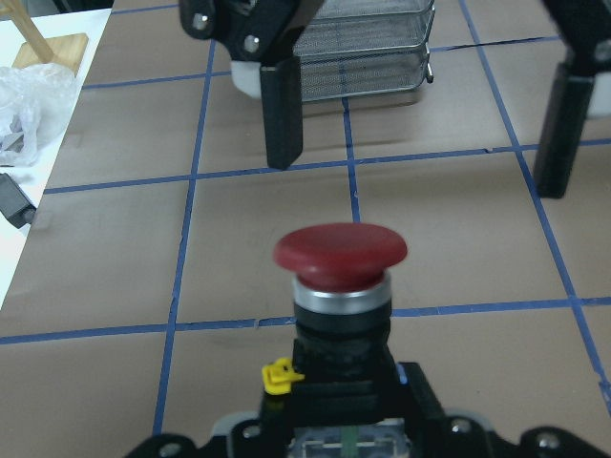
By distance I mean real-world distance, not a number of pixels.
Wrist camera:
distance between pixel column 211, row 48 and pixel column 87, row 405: 63.9 cm
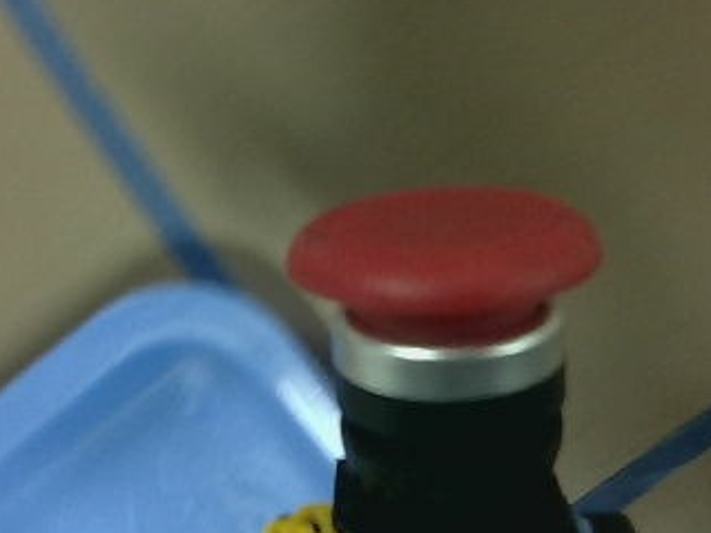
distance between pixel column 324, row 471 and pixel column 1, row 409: 8.6 cm
